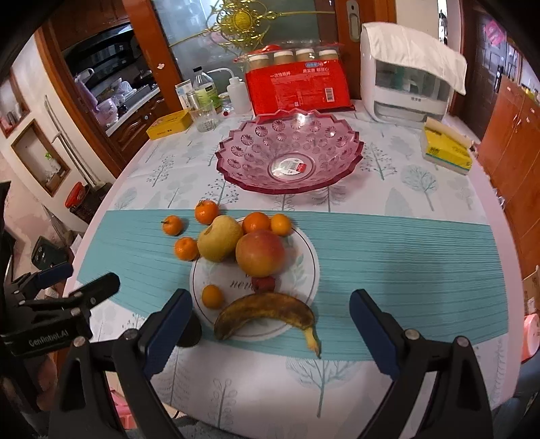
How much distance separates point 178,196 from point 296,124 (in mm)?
321

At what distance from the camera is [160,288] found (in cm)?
31.8

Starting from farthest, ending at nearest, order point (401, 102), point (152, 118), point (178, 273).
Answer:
point (152, 118) → point (401, 102) → point (178, 273)

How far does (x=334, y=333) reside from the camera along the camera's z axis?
0.240 meters

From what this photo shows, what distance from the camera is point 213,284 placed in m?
0.308

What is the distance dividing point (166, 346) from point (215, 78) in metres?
0.774

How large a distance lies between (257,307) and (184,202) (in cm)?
29.3

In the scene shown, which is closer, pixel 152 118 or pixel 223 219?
pixel 223 219

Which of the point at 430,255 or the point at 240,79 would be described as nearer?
the point at 430,255

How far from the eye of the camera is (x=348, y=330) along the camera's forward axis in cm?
23.9

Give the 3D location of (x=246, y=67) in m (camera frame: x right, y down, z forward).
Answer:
(-0.068, -0.461, 0.439)

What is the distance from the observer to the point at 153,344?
6.8 cm

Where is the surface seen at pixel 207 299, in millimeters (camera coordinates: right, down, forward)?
(-89, 94, 270)

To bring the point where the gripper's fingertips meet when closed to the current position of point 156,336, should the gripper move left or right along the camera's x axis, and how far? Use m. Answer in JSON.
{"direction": "left", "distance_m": 0.052}

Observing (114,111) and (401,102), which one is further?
(114,111)

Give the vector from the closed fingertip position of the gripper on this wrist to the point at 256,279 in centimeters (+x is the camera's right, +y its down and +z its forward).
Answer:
(-2.0, 2.7, 14.4)

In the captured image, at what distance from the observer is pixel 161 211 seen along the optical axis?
0.419 meters

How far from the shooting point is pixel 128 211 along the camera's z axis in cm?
44.9

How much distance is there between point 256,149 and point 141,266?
13.72 inches

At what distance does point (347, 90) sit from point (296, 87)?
6.28 inches

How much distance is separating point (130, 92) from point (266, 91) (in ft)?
5.179

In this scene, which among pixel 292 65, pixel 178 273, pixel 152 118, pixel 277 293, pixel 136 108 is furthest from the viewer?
pixel 152 118

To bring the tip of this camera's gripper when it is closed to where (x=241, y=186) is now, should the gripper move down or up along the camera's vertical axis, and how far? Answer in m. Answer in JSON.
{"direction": "up", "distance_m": 0.107}

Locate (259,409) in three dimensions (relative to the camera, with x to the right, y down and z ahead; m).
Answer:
(-0.015, 0.234, 0.197)

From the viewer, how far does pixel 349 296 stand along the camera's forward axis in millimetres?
263

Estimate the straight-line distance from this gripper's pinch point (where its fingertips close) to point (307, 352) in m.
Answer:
0.165

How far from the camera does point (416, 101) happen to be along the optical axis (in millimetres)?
354
